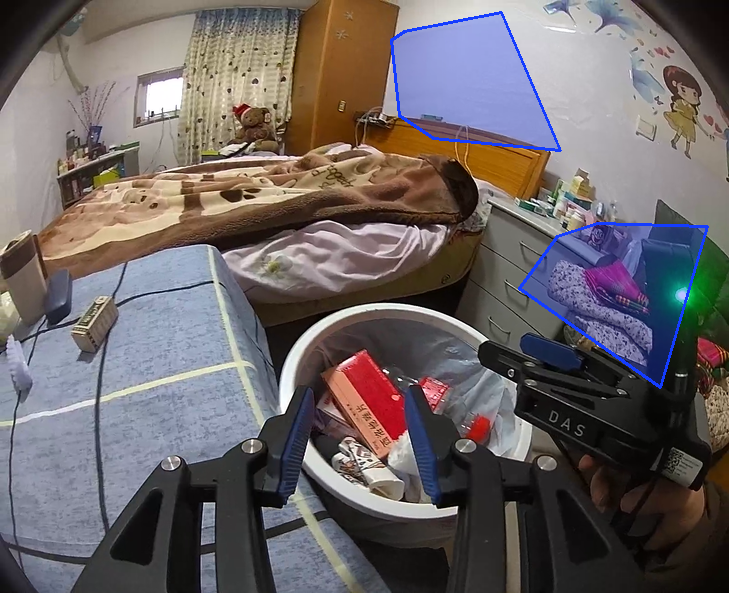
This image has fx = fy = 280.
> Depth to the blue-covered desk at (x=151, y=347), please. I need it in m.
0.231 metres
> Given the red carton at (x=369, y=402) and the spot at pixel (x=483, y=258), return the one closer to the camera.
the red carton at (x=369, y=402)
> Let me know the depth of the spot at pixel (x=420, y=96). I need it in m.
1.362 metres
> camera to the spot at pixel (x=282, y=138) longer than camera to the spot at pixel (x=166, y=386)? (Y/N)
Y
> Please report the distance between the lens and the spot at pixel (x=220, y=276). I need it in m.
0.356 metres
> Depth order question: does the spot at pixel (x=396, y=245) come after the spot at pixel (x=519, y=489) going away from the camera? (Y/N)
Y
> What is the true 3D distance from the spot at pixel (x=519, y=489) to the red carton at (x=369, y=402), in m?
0.220 metres
